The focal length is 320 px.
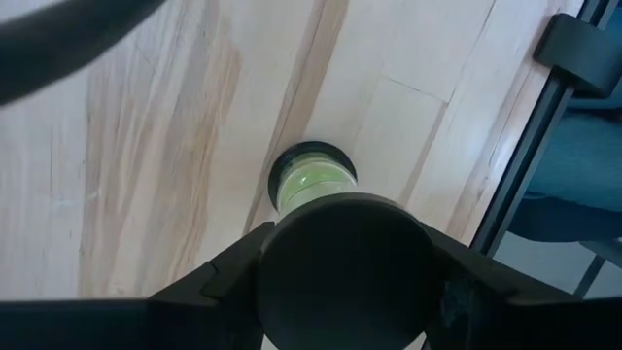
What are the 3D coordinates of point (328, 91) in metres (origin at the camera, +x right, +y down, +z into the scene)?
(0.008, -0.043, 0.159)

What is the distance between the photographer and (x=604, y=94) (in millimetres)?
182

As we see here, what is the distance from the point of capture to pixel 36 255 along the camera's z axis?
153 mm

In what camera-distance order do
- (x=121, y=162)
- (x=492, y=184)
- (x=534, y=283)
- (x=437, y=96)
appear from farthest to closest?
(x=492, y=184)
(x=437, y=96)
(x=121, y=162)
(x=534, y=283)

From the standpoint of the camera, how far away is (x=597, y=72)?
175 mm

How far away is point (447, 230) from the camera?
7.69 inches

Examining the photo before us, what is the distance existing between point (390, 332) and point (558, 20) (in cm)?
18.9

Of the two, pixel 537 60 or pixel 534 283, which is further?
pixel 537 60

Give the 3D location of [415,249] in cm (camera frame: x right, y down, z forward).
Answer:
(2.5, 1.8, 7.8)

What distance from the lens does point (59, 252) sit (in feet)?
0.51

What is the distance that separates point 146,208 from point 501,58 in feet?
0.67

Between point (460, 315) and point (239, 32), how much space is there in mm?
139

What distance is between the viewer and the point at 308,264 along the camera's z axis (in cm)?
7.5

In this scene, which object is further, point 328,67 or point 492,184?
point 492,184

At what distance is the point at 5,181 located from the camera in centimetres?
14.2

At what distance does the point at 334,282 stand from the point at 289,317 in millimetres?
14

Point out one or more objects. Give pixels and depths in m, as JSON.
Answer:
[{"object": "black roll", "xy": [342, 267], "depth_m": 0.076}]

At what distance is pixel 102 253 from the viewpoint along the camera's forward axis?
0.522ft
